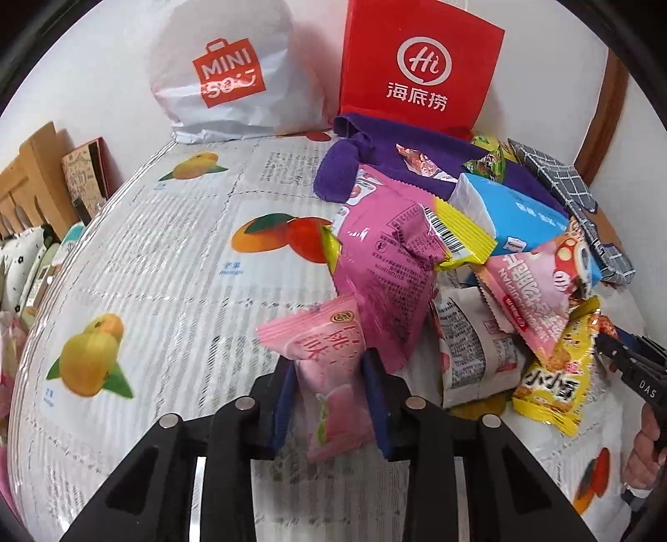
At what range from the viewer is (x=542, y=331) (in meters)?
0.114

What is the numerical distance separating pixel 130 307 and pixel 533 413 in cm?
26.8

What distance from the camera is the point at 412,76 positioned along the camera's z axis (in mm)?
264

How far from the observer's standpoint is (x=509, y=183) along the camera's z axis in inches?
12.49

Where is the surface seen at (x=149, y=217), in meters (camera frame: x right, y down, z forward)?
(-0.169, -0.067, 0.191)

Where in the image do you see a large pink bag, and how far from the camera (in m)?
(382, 266), 0.116 m

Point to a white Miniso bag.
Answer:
[224, 71]

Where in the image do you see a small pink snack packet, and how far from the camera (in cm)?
(329, 375), 10.2 cm

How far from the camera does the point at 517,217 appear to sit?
144 millimetres

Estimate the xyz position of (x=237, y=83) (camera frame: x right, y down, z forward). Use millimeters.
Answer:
(-120, -268, 238)

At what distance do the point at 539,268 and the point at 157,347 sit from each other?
0.223m

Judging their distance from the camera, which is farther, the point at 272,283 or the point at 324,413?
the point at 272,283

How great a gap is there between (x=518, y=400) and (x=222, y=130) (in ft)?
1.442

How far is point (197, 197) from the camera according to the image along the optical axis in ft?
0.693

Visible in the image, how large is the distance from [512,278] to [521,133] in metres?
0.557

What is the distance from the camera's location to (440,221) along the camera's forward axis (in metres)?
0.120

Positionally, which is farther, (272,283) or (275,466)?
(272,283)

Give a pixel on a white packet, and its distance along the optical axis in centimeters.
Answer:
(470,345), 12.3 centimeters

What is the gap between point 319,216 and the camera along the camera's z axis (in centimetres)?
20.6

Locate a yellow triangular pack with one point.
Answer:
(554, 375)

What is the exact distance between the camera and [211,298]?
147 mm

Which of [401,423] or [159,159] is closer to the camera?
[401,423]

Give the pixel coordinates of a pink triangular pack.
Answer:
(538, 292)
